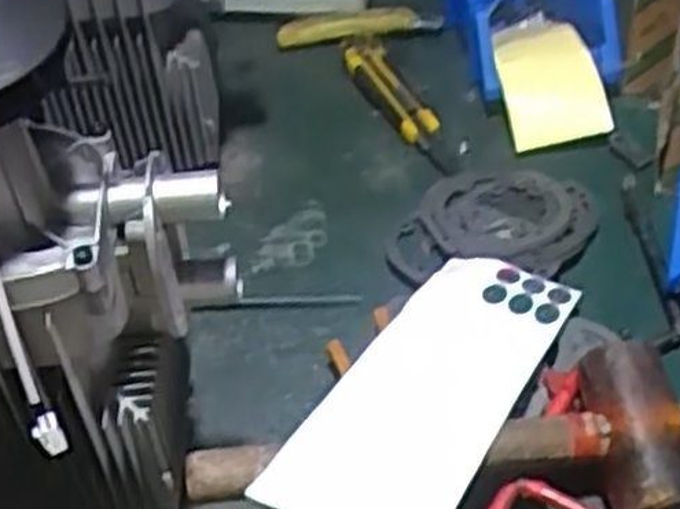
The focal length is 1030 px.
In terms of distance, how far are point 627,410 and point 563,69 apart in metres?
0.35

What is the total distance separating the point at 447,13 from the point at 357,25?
81 millimetres

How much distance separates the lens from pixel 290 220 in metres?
0.77

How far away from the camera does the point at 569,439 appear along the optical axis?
1.828ft

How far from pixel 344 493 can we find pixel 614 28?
465 millimetres

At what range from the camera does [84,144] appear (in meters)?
0.49

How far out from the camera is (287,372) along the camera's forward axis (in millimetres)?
671

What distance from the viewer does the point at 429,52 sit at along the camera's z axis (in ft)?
2.94

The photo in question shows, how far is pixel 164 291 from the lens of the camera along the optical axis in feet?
1.59

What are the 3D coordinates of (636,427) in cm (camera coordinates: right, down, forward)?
(16.1, 9.4, 55.5)

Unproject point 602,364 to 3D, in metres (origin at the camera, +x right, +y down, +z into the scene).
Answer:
(0.148, 0.062, 0.577)

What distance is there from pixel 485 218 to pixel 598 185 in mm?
92

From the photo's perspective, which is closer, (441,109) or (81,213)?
(81,213)

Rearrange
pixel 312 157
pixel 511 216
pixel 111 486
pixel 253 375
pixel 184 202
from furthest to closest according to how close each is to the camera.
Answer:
pixel 312 157, pixel 511 216, pixel 253 375, pixel 111 486, pixel 184 202

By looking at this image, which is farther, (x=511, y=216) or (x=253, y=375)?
(x=511, y=216)

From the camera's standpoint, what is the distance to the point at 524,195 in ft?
2.49

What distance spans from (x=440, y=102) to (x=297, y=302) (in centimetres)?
25.4

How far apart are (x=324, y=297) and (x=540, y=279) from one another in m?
0.15

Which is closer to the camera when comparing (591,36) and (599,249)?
(599,249)

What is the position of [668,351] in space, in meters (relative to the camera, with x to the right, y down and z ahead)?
(0.211, 0.063, 0.656)

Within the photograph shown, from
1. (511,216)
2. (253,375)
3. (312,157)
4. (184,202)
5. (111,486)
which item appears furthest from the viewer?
(312,157)

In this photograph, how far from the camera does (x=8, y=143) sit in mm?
477

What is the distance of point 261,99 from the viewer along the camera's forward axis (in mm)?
857
